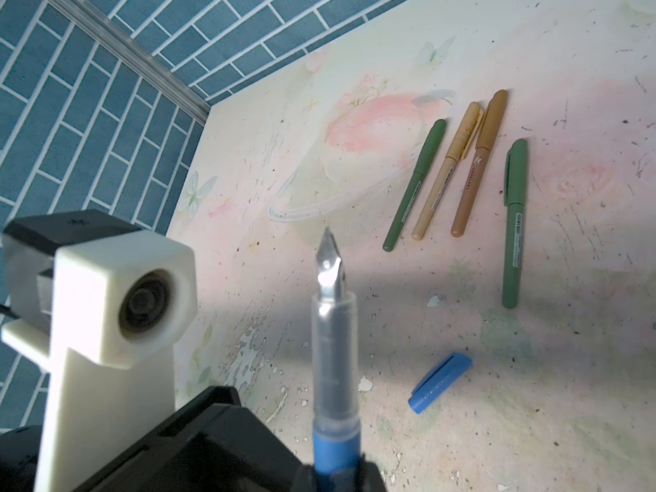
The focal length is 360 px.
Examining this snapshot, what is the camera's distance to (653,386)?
204mm

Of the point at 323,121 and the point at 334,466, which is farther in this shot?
the point at 323,121

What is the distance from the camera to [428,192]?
365mm

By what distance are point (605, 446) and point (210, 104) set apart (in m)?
0.87

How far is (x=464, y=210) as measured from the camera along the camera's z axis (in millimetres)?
323

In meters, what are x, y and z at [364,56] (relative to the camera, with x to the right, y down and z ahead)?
(0.052, -0.246, 0.527)

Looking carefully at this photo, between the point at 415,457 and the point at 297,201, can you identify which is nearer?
the point at 415,457

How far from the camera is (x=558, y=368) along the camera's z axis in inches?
9.30

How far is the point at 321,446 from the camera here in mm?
83

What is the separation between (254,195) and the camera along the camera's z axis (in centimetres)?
56.3

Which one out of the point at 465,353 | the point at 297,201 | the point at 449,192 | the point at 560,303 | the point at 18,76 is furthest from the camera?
the point at 18,76

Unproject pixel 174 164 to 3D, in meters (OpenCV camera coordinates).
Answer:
(-0.332, -0.161, 0.800)

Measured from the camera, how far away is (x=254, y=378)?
40.9 centimetres

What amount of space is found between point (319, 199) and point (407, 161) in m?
0.12

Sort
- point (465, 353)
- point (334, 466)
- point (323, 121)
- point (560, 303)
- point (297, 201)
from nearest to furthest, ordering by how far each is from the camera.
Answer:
point (334, 466) < point (560, 303) < point (465, 353) < point (297, 201) < point (323, 121)

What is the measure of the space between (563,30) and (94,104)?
73.6 cm

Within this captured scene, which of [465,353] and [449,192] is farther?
[449,192]

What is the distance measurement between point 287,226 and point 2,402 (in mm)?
524

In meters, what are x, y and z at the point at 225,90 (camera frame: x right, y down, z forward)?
(-0.215, -0.302, 0.787)

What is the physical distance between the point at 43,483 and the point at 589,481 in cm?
27.3

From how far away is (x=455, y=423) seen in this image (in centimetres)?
26.1

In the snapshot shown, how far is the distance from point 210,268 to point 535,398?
0.46 metres

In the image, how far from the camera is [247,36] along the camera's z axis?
2.129 ft
